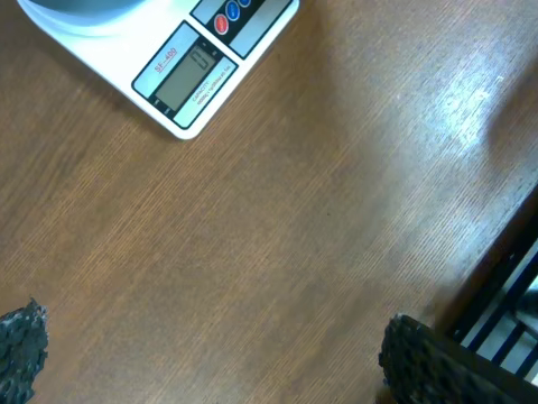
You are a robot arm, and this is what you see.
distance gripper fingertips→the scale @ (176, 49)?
245 mm
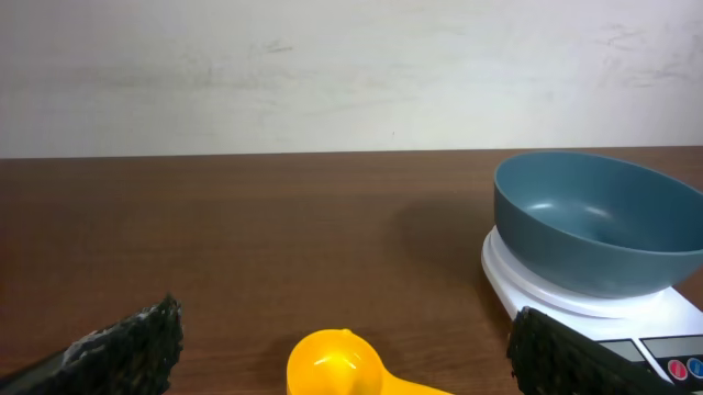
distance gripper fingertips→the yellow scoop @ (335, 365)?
174 mm
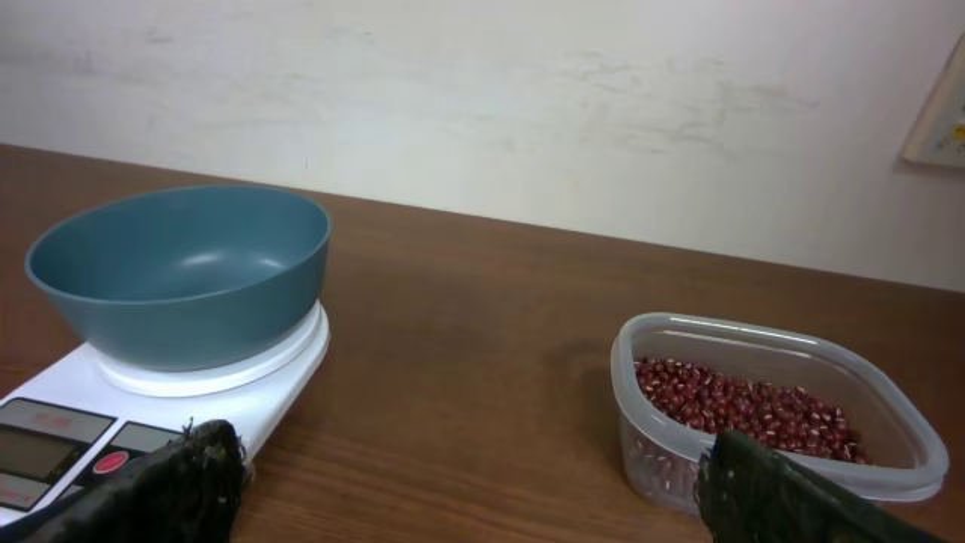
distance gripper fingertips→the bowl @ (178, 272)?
359 mm
